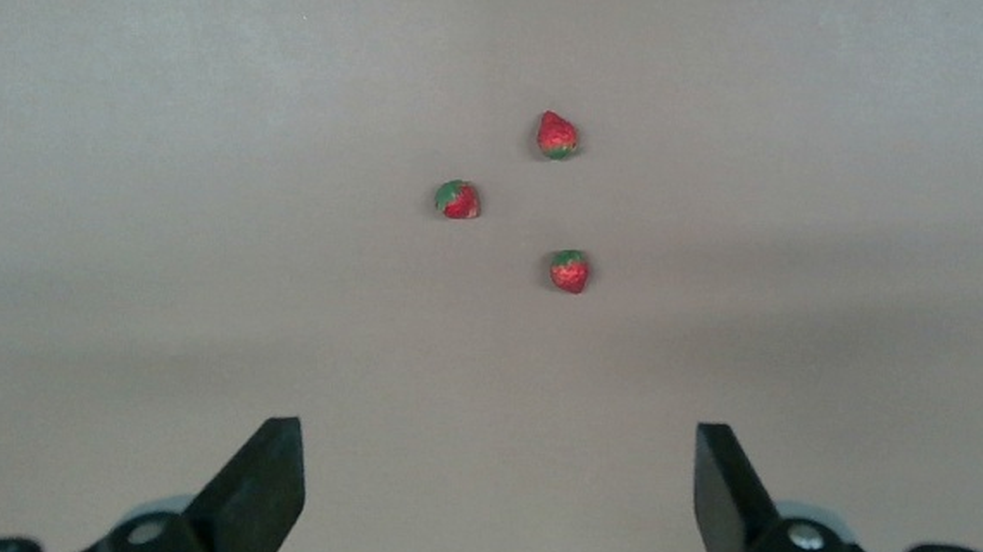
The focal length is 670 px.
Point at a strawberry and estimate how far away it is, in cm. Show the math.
Location: (557, 138)
Edge pixels: (540, 121), (571, 152)
Apparent span = √((571 - 540)² + (152 - 121)²) = 44 px
Real span ≈ 3.7 cm
Depth = focal length × real span / apparent span = 670 × 3.7 / 44 = 56.3 cm
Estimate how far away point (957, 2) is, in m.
0.55
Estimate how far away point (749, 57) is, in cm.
55.3
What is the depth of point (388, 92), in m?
0.55
